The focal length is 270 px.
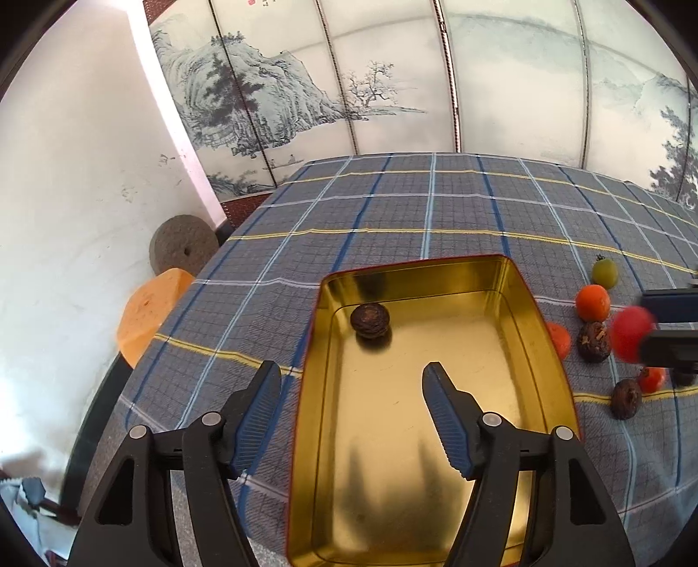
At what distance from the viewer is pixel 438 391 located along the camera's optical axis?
9.4 cm

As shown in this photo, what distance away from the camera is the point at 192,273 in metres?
1.368

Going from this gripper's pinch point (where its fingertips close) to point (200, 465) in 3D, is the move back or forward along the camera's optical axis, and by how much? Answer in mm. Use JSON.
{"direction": "back", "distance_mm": 78}

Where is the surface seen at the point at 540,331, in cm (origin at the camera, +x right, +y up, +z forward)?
(14.1, -2.7, 16.0)

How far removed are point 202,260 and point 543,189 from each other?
1.632 m

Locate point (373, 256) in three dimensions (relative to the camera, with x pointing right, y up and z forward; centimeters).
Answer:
(2.9, 4.7, 32.1)

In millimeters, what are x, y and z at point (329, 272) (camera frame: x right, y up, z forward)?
(-24, 27, 317)

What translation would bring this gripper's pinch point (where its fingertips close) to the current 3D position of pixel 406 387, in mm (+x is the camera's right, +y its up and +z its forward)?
(45, -39, 70)

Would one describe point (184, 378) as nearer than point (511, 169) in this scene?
Yes

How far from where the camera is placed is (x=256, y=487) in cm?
15.3

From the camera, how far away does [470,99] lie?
623 mm

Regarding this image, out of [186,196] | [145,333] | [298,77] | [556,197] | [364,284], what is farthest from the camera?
[186,196]

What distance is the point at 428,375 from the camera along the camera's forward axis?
107mm

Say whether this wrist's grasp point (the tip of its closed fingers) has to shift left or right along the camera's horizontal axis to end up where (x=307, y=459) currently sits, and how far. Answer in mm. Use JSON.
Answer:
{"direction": "left", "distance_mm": 27}

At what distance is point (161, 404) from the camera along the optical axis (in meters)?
0.229

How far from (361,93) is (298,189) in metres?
0.677

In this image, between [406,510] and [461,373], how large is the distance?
0.378 feet

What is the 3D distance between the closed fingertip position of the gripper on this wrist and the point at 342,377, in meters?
0.095

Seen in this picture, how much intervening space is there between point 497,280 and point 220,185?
166.0cm

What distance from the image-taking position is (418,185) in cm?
43.4

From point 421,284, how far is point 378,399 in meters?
0.110

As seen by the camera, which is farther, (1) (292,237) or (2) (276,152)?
(2) (276,152)

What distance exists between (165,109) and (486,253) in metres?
1.787

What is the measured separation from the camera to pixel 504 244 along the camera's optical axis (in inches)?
11.37

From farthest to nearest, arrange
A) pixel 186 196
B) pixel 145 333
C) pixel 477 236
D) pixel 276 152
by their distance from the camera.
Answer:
pixel 186 196
pixel 276 152
pixel 145 333
pixel 477 236

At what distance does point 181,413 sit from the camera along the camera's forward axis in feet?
0.712

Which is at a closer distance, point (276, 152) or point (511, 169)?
point (511, 169)
